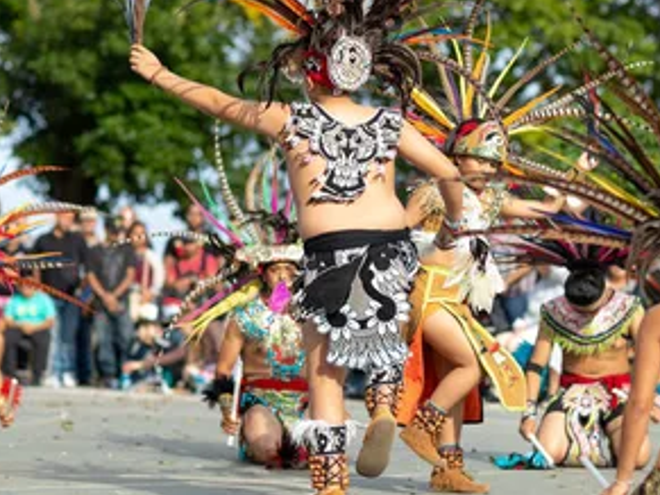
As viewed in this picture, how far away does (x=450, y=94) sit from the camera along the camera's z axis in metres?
12.4

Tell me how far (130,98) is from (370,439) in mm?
32582

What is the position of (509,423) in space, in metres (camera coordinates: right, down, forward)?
(1.45, 1.42, 18.78)

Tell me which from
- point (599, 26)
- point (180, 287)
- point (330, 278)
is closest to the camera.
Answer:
point (330, 278)

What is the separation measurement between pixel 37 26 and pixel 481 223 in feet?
109

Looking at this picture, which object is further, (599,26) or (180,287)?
(599,26)

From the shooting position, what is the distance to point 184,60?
4178 cm

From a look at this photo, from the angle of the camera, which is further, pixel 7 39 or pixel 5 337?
pixel 7 39

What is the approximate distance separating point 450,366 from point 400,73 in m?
2.08

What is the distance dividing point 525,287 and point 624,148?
13638mm

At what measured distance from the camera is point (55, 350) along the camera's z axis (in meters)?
26.2

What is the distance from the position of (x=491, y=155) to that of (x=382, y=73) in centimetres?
96

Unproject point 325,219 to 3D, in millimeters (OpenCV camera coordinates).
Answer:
(-20, -127, 10391)

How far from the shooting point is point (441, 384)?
1201cm

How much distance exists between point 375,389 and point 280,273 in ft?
10.9

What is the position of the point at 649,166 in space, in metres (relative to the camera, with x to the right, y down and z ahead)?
(1.20, -0.30, 8.70)

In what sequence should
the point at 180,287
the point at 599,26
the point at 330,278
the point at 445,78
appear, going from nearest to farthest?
1. the point at 330,278
2. the point at 445,78
3. the point at 180,287
4. the point at 599,26

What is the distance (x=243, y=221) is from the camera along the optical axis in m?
14.0

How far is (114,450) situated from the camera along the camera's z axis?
1545 cm

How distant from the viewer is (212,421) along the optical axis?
1914 cm

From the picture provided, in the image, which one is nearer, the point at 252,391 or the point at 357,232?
the point at 357,232

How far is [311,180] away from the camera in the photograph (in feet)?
34.0

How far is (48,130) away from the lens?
148 feet
